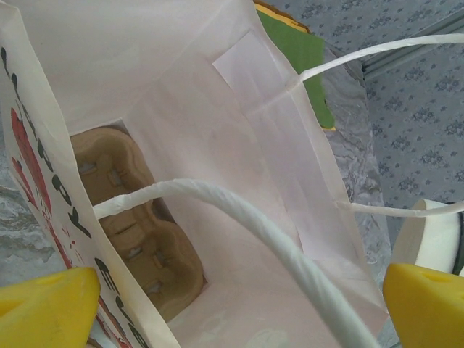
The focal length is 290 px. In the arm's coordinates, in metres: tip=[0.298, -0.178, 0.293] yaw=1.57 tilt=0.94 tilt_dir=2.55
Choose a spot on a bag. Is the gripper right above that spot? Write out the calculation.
Bag: at (189, 75)
Where the gripper would land: (86, 264)
Error right in the image ≈ 0.019 m
Error up in the image ≈ 0.133 m
Image right, in the arm's axes = (cos(yaw), sin(yaw)) = (cos(1.57), sin(1.57)) = (0.001, 1.000)
Image up, in the arm's axes = (-sin(yaw), cos(yaw)) = (-1.000, 0.001)
Move = error right × image right + error up × image up = 0.019 × (0.001, 1.000) + 0.133 × (-1.000, 0.001) = (-0.133, 0.019) m
New position = tip + move = (0.298, -0.178) + (-0.133, 0.019) = (0.165, -0.159) m
Distance to move = √((-0.133)² + 0.019²) = 0.134 m
Lined up (within 0.02 m)? 0.134 ≥ 0.02, so no
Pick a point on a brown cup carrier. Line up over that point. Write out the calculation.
Brown cup carrier: at (156, 251)
Where the gripper would land: (86, 264)
Error right in the image ≈ 0.074 m
Error up in the image ≈ 0.014 m
Image right, in the arm's axes = (cos(yaw), sin(yaw)) = (cos(1.57), sin(1.57)) = (0.001, 1.000)
Image up, in the arm's axes = (-sin(yaw), cos(yaw)) = (-1.000, 0.001)
Move = error right × image right + error up × image up = 0.074 × (0.001, 1.000) + 0.014 × (-1.000, 0.001) = (-0.014, 0.074) m
New position = tip + move = (0.298, -0.178) + (-0.014, 0.074) = (0.284, -0.104) m
Distance to move = √((-0.014)² + 0.074²) = 0.075 m
Already lined up (within 0.02 m)? 0.075 ≥ 0.02, so no
